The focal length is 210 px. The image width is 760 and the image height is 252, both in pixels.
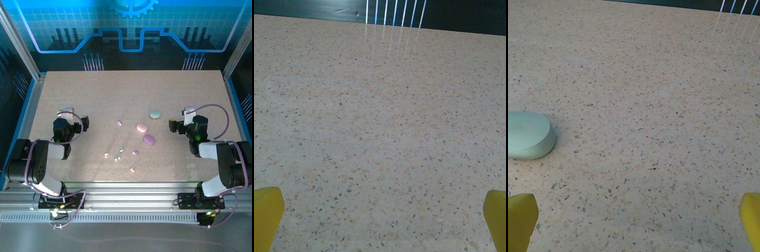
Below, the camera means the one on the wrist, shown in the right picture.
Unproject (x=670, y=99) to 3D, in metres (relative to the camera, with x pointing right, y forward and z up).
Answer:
(0.042, 0.237, 0.030)

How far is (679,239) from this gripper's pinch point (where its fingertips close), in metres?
0.077

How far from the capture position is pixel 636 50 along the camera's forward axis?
0.301 metres

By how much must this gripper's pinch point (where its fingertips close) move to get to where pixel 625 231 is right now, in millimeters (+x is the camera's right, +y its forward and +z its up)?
(-8, 57, -42)

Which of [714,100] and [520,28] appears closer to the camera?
[714,100]

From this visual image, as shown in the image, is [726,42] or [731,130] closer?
[731,130]

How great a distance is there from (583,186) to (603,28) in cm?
27.1

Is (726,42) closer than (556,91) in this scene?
No

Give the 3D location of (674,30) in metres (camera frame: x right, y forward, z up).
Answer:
(0.067, 0.338, 0.158)

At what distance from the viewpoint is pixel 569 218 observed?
15.5 centimetres

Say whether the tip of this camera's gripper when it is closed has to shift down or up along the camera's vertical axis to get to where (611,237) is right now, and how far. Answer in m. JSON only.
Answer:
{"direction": "down", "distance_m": 0.045}

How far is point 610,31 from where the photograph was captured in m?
0.335

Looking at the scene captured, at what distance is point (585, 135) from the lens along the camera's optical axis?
8.03 inches

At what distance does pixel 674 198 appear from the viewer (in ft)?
0.541

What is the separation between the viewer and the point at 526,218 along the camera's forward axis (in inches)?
3.36

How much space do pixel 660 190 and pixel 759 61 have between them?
240mm

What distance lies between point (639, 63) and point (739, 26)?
0.677ft

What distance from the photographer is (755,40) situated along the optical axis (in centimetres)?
32.1

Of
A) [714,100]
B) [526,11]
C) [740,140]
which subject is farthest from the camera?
[526,11]

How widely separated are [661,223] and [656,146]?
0.227 ft

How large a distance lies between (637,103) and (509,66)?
185 millimetres

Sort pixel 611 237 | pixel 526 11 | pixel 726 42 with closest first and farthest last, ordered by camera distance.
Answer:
pixel 611 237
pixel 726 42
pixel 526 11

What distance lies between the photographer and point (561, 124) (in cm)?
21.3

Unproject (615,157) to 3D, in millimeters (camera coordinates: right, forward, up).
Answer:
(-17, 189, -29)

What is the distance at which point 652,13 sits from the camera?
37.7 centimetres

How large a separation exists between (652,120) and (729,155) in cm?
8.1

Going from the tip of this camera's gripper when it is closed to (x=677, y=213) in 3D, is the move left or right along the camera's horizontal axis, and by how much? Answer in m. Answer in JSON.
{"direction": "right", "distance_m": 0.032}
